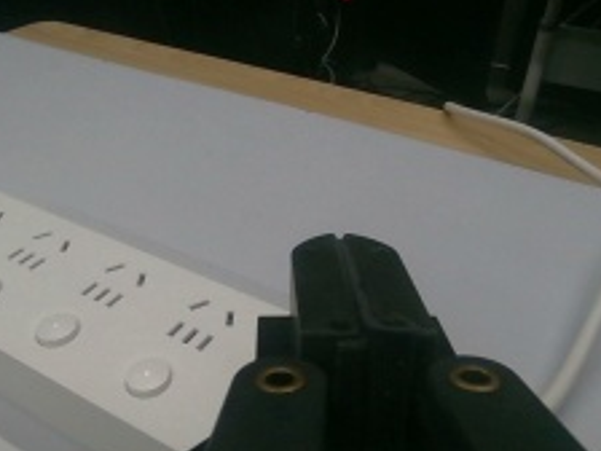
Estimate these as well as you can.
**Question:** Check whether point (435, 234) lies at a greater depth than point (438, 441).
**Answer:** yes

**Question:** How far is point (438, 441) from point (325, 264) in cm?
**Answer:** 4 centimetres

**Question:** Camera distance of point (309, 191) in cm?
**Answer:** 35 centimetres

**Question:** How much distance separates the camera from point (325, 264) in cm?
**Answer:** 10 centimetres

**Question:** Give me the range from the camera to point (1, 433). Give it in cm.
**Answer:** 21 centimetres

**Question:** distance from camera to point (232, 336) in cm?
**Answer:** 21 centimetres

